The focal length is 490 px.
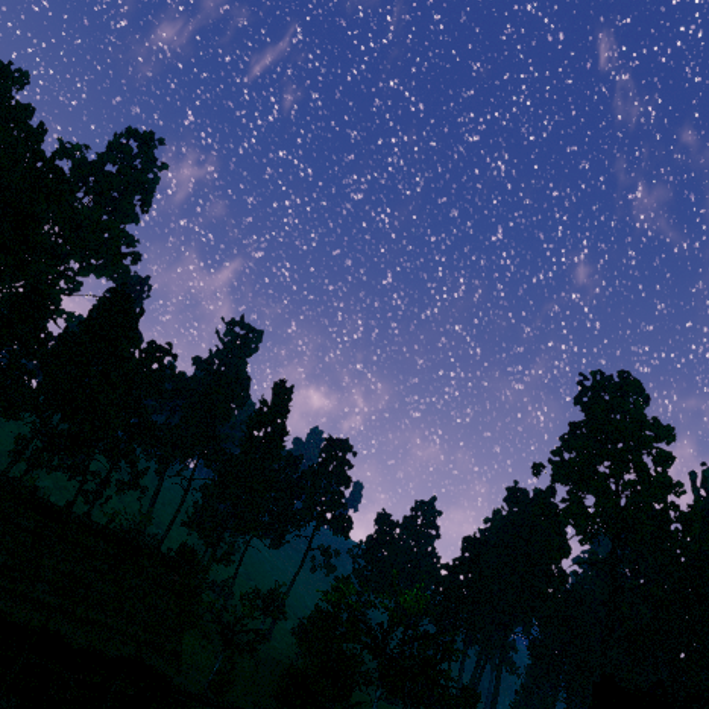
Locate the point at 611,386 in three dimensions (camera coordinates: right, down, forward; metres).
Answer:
(36.52, 4.87, 73.82)

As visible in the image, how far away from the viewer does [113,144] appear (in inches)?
2806

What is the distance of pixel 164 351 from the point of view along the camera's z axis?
60.1 meters

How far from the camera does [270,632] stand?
61.9 meters

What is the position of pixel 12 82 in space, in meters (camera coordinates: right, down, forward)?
(-41.75, -33.11, 57.85)

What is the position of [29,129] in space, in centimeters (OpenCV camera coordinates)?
(-4050, -2792, 5880)

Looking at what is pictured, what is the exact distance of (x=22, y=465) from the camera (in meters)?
71.5

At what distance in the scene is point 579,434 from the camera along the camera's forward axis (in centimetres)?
7037

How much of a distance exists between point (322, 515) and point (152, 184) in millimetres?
57865

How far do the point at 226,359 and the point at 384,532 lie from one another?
36615mm

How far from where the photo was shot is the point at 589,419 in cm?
6831

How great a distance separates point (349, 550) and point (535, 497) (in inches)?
1155

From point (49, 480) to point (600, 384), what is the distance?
85.1 metres

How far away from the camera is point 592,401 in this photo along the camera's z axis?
74903 mm

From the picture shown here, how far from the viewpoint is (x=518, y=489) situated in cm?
7892

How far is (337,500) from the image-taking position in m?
69.7

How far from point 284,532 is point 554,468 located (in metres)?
37.5
